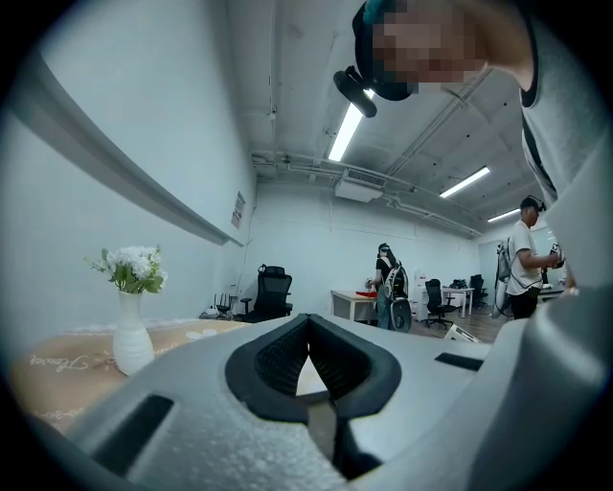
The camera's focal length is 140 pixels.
Work out how far the surface at x=407, y=192 is from the surface at x=285, y=287. Tell me briefly. -> My estimate is 338 cm.
The surface at x=324, y=151 from the surface at x=366, y=124, distance? Tell me briefly. -> Best guess: 87 cm.
what is distance of the surface at x=285, y=287 to the camera
Tell me briefly. -> About 205 cm.
Work out how far the surface at x=274, y=209 is from the surface at x=204, y=251. Tell me briefly. -> The distance is about 178 cm.
Could you estimate how far the surface at x=407, y=192 is from the camera? Tell me briefly. -> The surface at x=407, y=192 sits about 291 cm away.
What's the camera's distance to the surface at x=366, y=124? Tell me briefly. -> 186 cm, roughly.
Okay, how far behind the surface at x=204, y=251 does the surface at x=324, y=151 sit? Tell me briefly. -> Estimated 73 cm.
